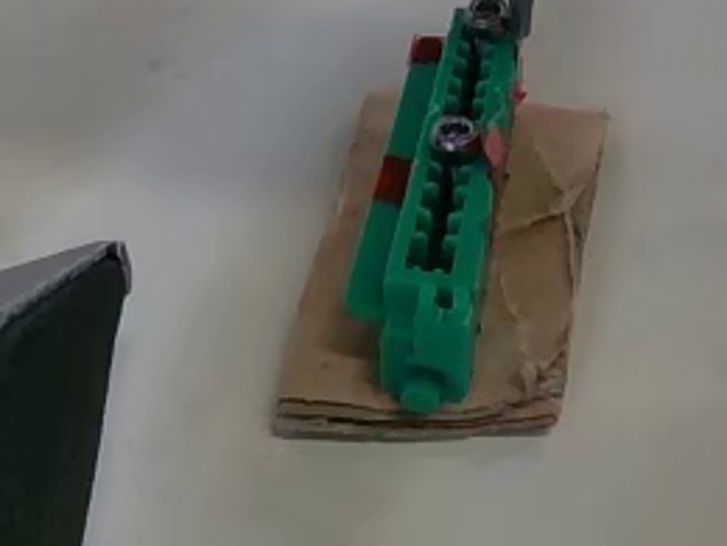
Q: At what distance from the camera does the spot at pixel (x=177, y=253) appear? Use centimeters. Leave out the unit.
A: 12.5
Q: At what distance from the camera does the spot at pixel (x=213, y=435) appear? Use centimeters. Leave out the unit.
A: 10.9
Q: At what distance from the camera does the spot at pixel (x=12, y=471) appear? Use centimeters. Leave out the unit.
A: 7.4
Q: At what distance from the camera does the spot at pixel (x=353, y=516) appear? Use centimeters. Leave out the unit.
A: 10.2
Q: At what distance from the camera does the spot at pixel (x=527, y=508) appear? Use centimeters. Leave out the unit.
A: 10.1
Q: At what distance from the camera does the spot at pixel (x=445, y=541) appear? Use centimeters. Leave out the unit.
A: 9.9
